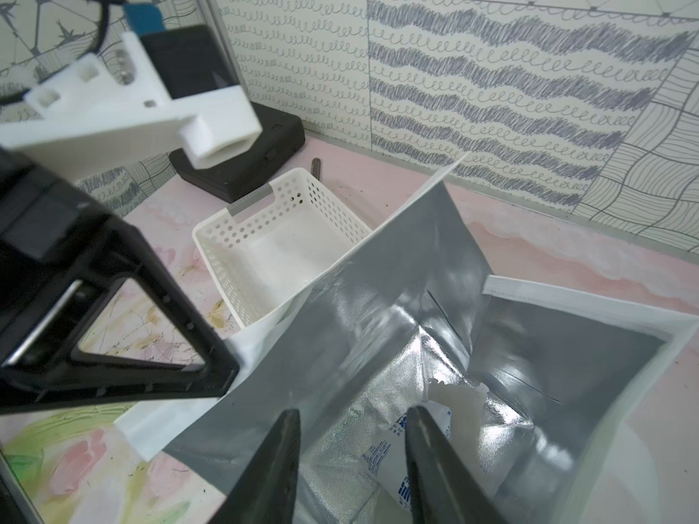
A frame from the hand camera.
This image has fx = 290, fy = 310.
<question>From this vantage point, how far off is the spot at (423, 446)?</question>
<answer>roughly 3.0 inches</answer>
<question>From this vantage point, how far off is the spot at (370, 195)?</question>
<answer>roughly 22.8 inches</answer>
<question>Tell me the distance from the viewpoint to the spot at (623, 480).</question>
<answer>roughly 12.5 inches</answer>
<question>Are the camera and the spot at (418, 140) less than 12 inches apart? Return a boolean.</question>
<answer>false</answer>
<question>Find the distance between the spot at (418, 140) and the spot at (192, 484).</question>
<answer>roughly 24.6 inches</answer>
